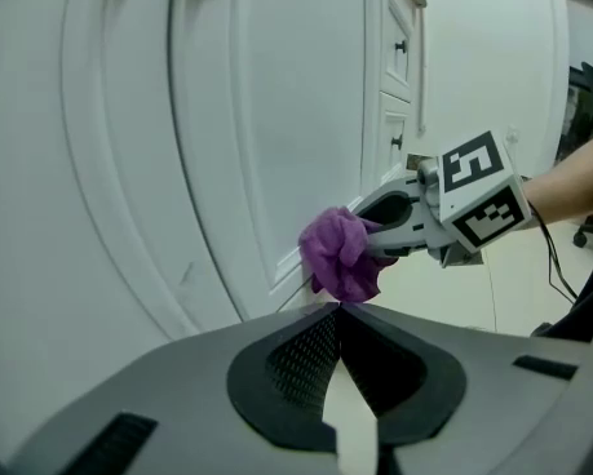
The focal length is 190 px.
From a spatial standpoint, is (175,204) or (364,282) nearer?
(175,204)

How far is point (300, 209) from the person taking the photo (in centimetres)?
19.5

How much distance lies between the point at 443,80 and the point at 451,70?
8.6 cm

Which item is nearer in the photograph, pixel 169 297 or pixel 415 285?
pixel 169 297

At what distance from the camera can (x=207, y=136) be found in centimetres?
10.1

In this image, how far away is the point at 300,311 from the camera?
0.10 meters

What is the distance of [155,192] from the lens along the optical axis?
9.3 cm

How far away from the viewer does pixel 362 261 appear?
22.6cm

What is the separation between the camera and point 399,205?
0.21 m

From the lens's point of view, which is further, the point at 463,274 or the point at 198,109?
the point at 463,274

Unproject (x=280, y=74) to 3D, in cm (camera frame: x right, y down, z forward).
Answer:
(-1.7, -12.1, 11.8)

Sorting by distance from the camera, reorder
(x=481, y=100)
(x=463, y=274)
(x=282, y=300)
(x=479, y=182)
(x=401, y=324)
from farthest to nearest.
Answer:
(x=481, y=100) → (x=463, y=274) → (x=282, y=300) → (x=479, y=182) → (x=401, y=324)

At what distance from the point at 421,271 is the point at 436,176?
0.39 meters

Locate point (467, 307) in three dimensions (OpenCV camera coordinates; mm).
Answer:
(389, 184, 346)

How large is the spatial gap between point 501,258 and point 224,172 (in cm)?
76.1

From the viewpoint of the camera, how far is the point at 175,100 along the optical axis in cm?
8.0

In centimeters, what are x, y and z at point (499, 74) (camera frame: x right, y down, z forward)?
(113.7, -94.0, 50.1)

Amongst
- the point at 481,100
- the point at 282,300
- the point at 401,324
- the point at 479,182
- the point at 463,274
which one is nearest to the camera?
the point at 401,324

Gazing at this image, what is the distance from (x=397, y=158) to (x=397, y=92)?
17.1 centimetres

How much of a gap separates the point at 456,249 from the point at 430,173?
78mm

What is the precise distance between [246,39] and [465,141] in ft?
0.63

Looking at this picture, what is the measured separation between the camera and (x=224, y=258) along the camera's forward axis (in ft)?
0.46

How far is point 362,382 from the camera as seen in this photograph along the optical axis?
0.287ft
